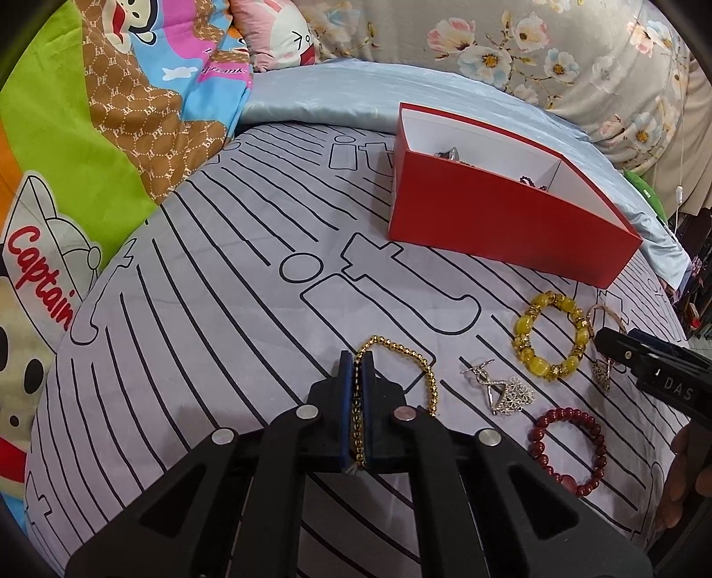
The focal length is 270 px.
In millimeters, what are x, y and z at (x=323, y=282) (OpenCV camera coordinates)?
(-19, -4, 155)

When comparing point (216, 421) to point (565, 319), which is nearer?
point (216, 421)

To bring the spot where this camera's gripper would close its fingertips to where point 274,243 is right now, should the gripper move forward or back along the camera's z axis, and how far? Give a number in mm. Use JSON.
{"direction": "forward", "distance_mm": 41}

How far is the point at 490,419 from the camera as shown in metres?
0.112

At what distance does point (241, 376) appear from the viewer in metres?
0.114

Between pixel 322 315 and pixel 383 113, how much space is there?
304 mm

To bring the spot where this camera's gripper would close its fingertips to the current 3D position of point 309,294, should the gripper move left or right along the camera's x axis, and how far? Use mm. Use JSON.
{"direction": "left", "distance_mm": 26}

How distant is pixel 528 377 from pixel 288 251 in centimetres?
16.4

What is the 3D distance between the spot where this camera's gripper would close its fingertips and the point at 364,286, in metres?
0.045

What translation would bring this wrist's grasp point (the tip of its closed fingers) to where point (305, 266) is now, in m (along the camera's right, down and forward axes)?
(-0.030, -0.048, 0.031)

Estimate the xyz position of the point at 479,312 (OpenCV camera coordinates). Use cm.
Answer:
(7.4, 1.4, 15.2)

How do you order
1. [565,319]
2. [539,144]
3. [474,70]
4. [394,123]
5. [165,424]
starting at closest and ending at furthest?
[165,424], [565,319], [539,144], [394,123], [474,70]

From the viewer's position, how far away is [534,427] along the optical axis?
0.108 m

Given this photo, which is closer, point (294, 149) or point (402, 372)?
point (402, 372)

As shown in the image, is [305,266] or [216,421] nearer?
[216,421]

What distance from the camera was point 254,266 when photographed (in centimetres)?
15.7

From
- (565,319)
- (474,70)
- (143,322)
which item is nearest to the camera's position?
(143,322)

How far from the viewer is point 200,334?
4.88 inches

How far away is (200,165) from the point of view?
252 mm

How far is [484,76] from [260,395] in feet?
4.102

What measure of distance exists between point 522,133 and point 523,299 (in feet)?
1.455

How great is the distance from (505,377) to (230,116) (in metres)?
0.419

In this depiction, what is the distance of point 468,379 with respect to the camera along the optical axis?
0.125 metres

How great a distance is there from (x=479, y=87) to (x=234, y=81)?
87.8cm

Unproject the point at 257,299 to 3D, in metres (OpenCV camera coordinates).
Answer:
(-0.054, 0.006, 0.142)

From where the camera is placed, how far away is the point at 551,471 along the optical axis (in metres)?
0.087

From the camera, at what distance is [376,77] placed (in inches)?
22.25
